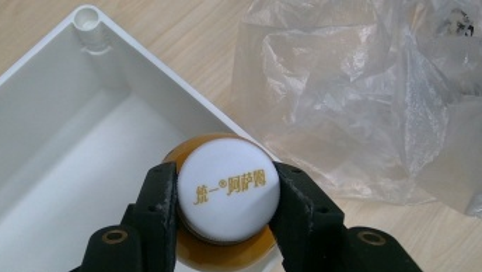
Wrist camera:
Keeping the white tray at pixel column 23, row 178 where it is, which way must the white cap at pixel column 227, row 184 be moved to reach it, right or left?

Left

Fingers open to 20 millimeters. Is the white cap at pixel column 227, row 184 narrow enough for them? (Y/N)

N

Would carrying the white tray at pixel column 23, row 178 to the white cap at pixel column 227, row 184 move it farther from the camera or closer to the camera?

Closer

